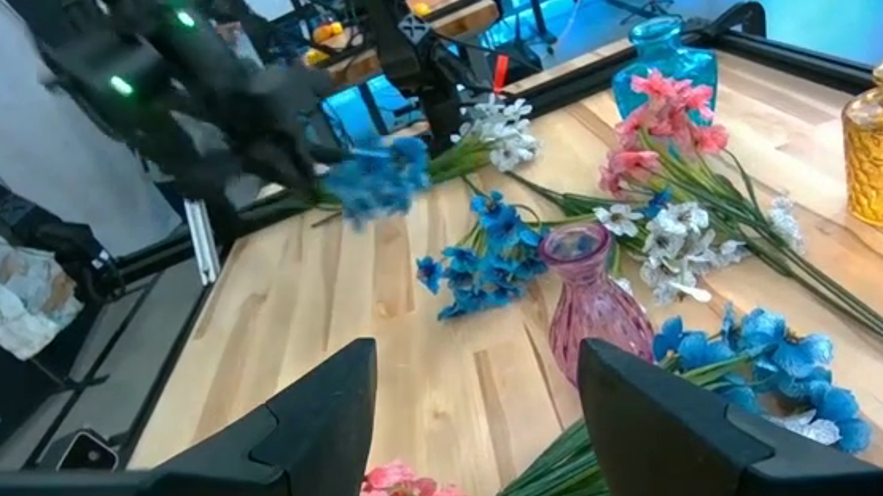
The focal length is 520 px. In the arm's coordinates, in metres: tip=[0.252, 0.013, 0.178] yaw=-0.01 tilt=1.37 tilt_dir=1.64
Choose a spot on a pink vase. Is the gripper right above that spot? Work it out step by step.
Pink vase: pixel (599, 318)
Going straight down, the gripper lands: below the picture
Error right in the picture ≈ 0.035 m
Error up in the picture ≈ 0.146 m
Picture right, in the arm's axes = (cos(yaw), sin(yaw)) = (cos(-0.01), sin(-0.01)) = (1.000, -0.010)
Picture up, in the arm's axes = (-sin(yaw), cos(yaw)) = (0.010, 1.000)
Move = error right × picture right + error up × picture up = 0.035 × (1.000, -0.010) + 0.146 × (0.010, 1.000) = (0.036, 0.146) m
New position = tip + move = (0.252, 0.013) + (0.036, 0.146) = (0.288, 0.159) m
Length of the move = √(0.036² + 0.146²) = 0.150 m
Lined up (within 0.02 m)? 0.150 ≥ 0.02, so no
